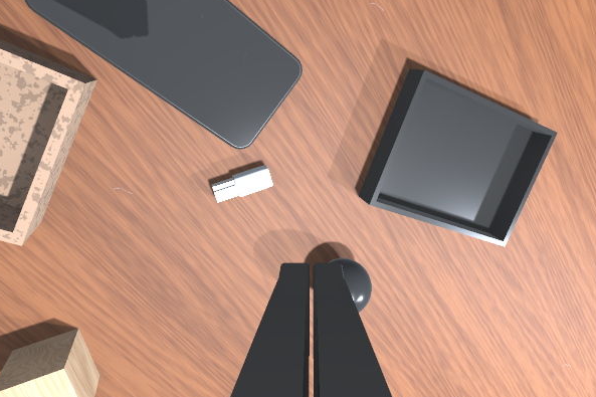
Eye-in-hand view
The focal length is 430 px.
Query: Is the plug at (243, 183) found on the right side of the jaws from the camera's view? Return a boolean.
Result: false
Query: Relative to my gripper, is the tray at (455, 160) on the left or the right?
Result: right
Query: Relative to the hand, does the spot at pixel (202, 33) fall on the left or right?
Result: left
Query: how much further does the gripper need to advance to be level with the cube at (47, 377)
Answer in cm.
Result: about 12.5 cm
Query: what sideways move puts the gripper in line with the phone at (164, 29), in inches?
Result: left: 3.4 in
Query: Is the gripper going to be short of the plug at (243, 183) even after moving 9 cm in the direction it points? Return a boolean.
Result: true
